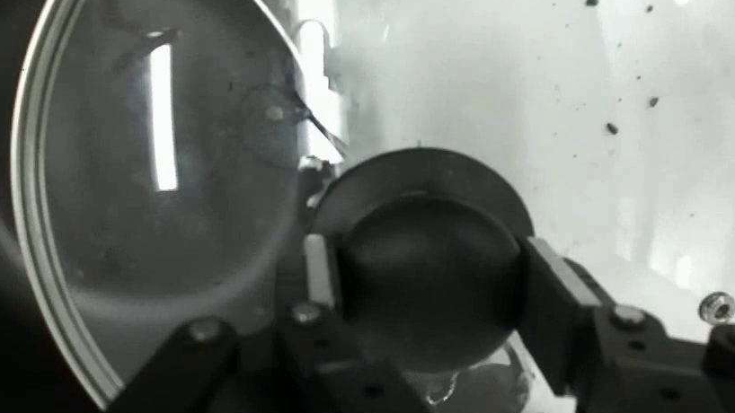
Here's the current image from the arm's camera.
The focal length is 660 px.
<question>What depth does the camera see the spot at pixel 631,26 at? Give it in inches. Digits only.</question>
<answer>13.1</answer>
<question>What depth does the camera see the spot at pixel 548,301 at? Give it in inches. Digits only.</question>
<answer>5.9</answer>
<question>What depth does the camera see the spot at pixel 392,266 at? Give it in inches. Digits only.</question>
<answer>6.0</answer>
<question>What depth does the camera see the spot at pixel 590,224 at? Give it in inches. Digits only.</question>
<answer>14.2</answer>
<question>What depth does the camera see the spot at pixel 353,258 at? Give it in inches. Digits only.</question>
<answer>6.0</answer>
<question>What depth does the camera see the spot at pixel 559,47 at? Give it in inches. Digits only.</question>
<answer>13.2</answer>
